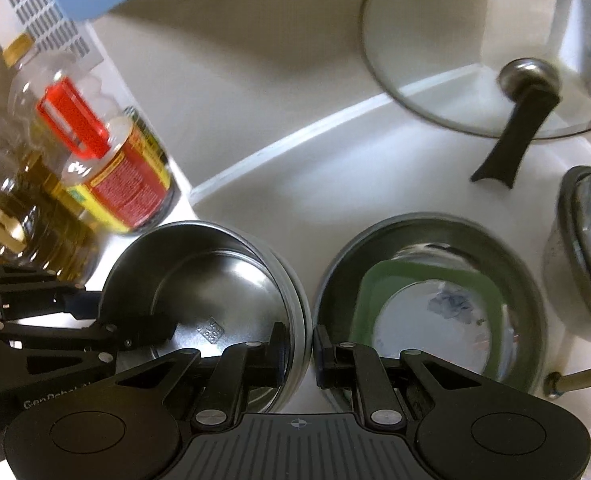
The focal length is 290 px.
How long would a straight line from the spot at pixel (x=545, y=182) to the spot at pixel (x=417, y=107) be in metres? Round it. 0.21 meters
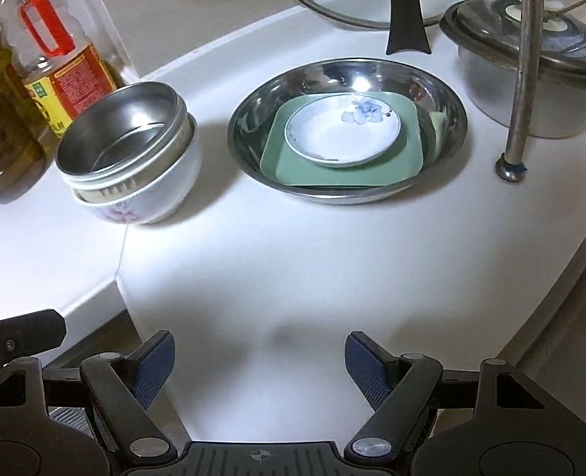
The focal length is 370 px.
How long would a straight line from the spot at pixel (x=410, y=181) to the spot at pixel (x=230, y=274) be in metres? Round it. 0.15 meters
